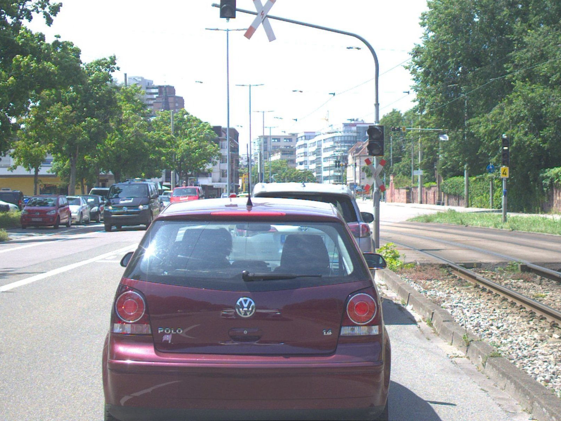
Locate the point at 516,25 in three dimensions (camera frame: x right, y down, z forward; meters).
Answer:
(13.76, -10.73, 70.00)

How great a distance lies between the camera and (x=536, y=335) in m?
12.9

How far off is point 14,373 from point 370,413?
465cm

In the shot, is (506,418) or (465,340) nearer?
(506,418)

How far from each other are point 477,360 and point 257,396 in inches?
210

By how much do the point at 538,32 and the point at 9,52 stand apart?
3478 centimetres

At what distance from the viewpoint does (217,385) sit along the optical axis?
6.29 m

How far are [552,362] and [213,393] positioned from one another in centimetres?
547

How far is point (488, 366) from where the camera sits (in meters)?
10.6

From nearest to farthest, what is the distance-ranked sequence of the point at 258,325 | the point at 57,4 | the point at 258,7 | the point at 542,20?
the point at 258,325
the point at 258,7
the point at 57,4
the point at 542,20

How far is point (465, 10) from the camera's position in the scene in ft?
229

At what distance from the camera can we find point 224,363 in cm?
624

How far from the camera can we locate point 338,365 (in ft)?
20.5

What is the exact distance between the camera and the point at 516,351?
11.6 m

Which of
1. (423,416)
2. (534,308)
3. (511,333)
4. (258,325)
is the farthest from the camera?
(534,308)

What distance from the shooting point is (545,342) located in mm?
12529

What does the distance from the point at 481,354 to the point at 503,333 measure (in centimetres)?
219

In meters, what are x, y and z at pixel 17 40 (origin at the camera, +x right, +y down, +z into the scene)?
(-10.72, -6.85, 49.03)

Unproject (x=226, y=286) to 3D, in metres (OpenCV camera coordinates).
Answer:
(-0.29, 0.40, 6.38)

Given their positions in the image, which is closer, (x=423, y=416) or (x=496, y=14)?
(x=423, y=416)

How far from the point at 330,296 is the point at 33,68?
43262 mm

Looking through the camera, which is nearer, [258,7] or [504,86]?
[258,7]

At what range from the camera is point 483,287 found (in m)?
19.3
